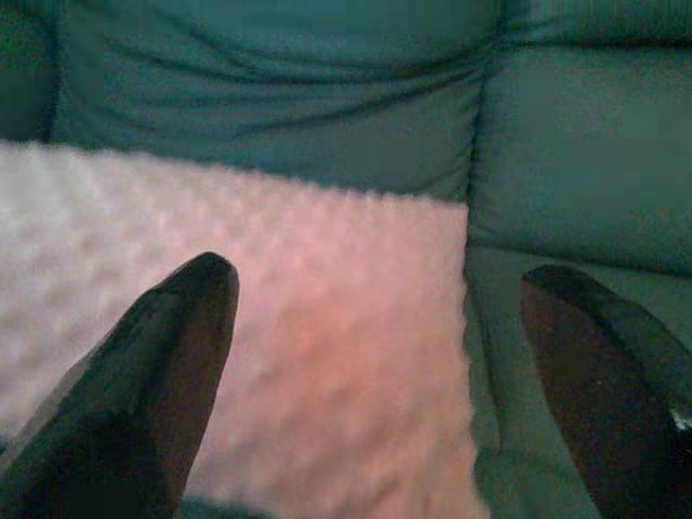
In this photo, of the point at 599,308 and the point at 294,51, the more distant one is the point at 294,51.
Relative to the camera, the point at 470,178 sits at a depth of 0.471 m.
From the viewpoint of this photo, the point at 501,154 is 0.458 m away.
The estimated distance from the point at 471,89 to the point at 599,308 is 0.441 m.
